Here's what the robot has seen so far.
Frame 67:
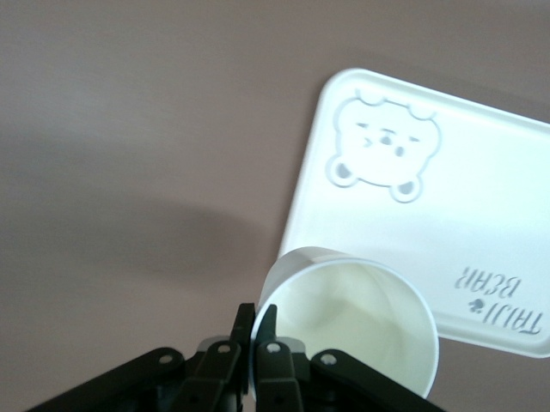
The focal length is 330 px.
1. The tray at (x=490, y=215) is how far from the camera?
I'd estimate 32.1 cm.
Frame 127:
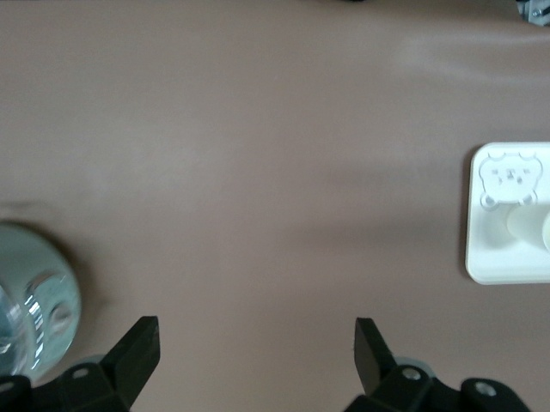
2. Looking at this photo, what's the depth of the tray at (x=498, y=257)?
I'd estimate 53.7 cm.
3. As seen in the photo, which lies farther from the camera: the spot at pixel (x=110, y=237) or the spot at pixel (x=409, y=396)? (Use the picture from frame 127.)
The spot at pixel (x=110, y=237), by depth.
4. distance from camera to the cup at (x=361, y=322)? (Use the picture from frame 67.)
Approximately 19.4 cm.
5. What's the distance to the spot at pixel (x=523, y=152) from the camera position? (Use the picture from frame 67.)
31.6 cm.
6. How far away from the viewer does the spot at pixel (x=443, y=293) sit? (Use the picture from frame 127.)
About 54.3 cm.
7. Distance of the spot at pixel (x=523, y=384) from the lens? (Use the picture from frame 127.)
That's 56.6 cm.
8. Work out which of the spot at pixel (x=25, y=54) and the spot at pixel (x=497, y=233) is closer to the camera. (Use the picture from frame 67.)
the spot at pixel (x=25, y=54)
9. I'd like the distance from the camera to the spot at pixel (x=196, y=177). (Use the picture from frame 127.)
I'd estimate 50.7 cm.
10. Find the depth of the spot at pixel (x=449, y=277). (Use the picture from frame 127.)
54.0 cm, roughly.
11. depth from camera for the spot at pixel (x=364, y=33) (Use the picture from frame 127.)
I'd estimate 49.3 cm.
